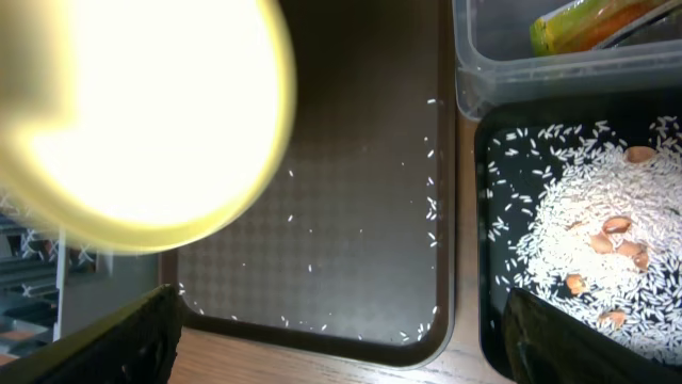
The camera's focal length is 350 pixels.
Input: Out of point (390, 56) and point (207, 273), which is closer in?
Output: point (390, 56)
Input: Depth reading at point (436, 138) in centimeters?
Output: 28.4 centimetres
Input: how much behind point (477, 252) is point (265, 338)
Use centimeters.
Output: 6.0 centimetres
Input: How far back from the lens is point (227, 294) in centimeters?
Output: 35.0 centimetres
Input: What is the distance between point (436, 138) and point (264, 84), measured point to point in centimeters?
Output: 15.9 centimetres
Input: What's the depth to point (264, 84) in centimeters?
Output: 17.9 centimetres
Input: Let me check the distance from point (227, 294) to point (390, 56). Use centimeters.
Output: 27.7 centimetres
